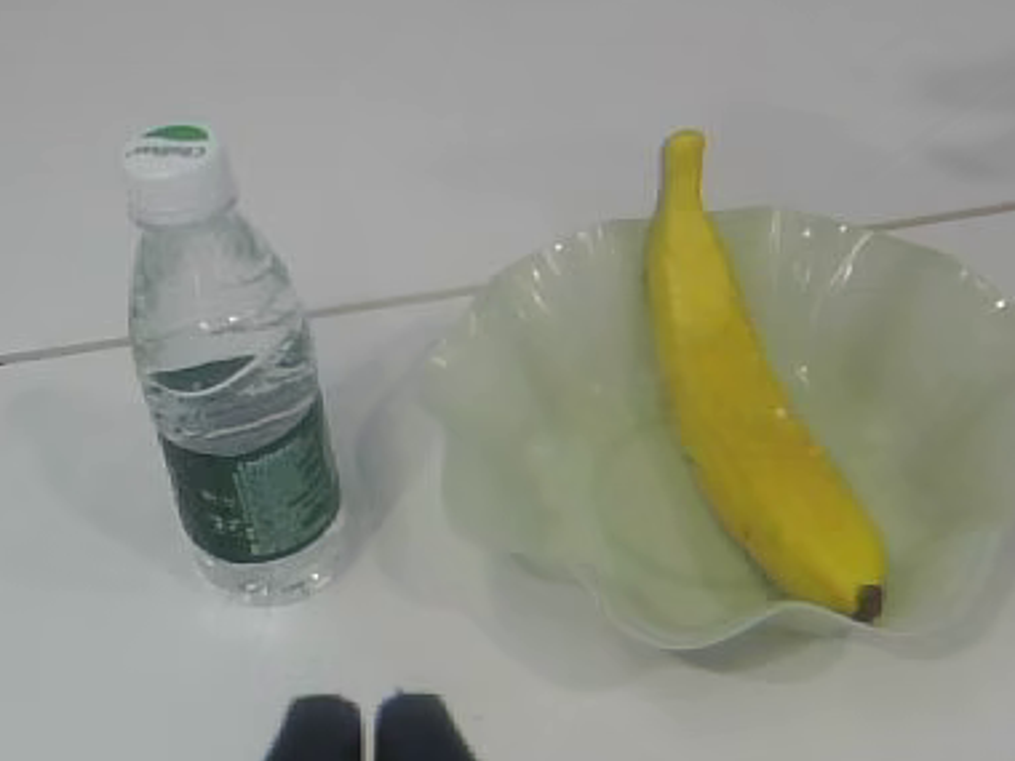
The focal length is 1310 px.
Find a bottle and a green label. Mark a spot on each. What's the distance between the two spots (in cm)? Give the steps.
Bottle: at (223, 353), depth ≈ 40.1 cm
Green label: at (252, 508), depth ≈ 43.4 cm
Difference in the image plane ≈ 4.9 cm
Depth difference = 43.4 - 40.1 = 3.3 cm
Distance = √(difference in the image plane² + depth difference²) = √(4.9² + 3.3²) = 5.9 cm
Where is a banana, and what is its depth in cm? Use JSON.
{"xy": [781, 500], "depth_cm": 42.7}
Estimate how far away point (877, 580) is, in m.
0.395
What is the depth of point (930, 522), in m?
0.445
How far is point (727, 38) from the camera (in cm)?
73.4
